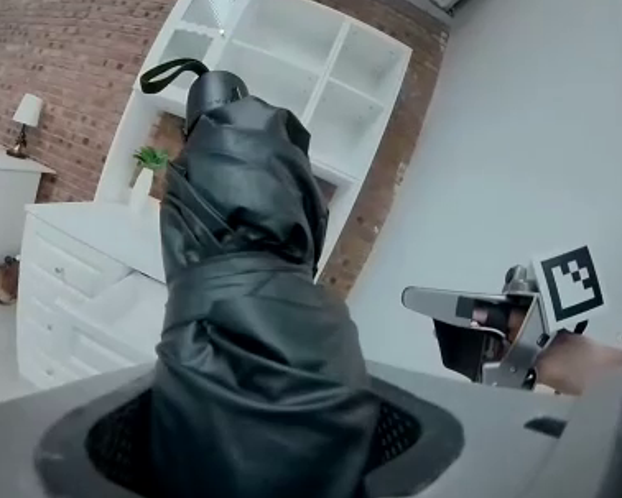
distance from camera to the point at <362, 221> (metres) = 1.35
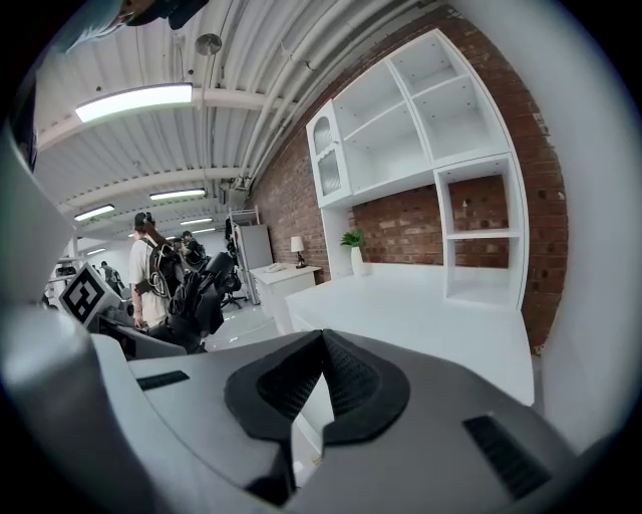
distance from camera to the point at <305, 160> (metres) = 1.55
